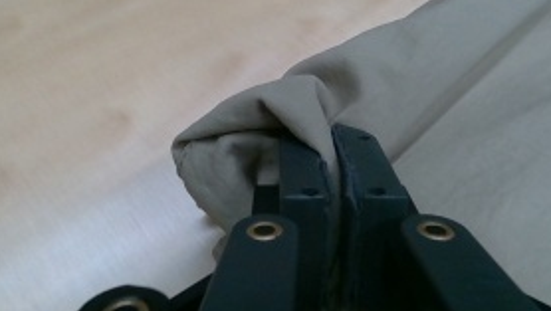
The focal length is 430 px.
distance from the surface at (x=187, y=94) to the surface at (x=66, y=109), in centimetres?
Roughly 4.4 centimeters.

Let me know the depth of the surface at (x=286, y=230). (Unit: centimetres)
Roughly 7.4 centimeters.

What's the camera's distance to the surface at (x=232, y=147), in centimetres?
Roughly 12.0 centimeters.

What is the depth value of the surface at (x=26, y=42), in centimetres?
Roughly 17.0 centimeters.

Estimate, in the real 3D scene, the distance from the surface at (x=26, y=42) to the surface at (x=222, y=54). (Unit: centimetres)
Roughly 7.8 centimeters.

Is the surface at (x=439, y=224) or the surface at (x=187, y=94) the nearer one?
The surface at (x=439, y=224).

